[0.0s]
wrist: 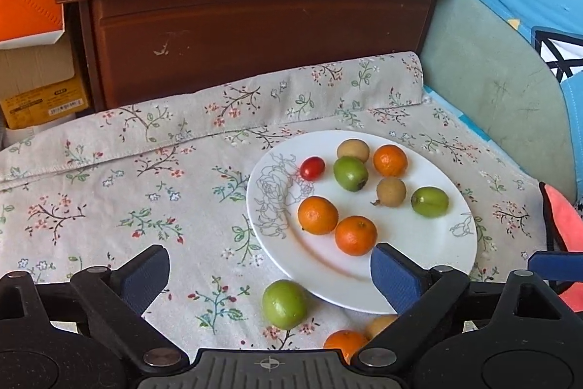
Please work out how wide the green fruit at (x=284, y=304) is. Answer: The span of the green fruit at (x=284, y=304) from edge to edge is 3.0 centimeters.
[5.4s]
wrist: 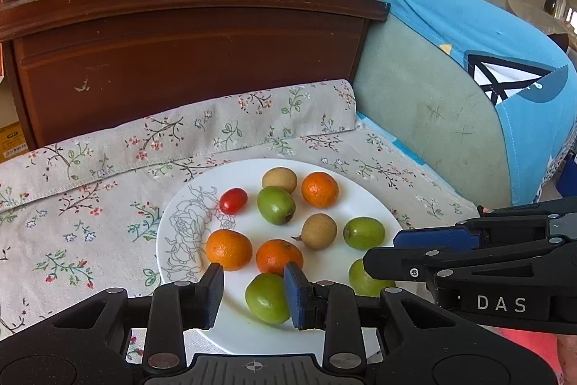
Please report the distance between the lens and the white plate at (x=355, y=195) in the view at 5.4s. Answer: The white plate at (x=355, y=195) in the view at 5.4s lies at roughly 28.3 centimeters from the camera.
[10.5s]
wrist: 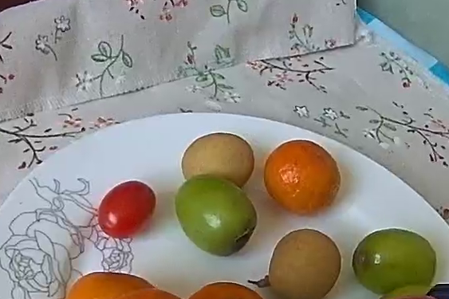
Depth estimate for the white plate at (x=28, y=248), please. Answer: Along the camera's viewing axis, the white plate at (x=28, y=248) is 21.4 centimeters out.
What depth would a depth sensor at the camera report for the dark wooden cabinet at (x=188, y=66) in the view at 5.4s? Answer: The dark wooden cabinet at (x=188, y=66) in the view at 5.4s has a depth from the camera of 29.5 centimeters.
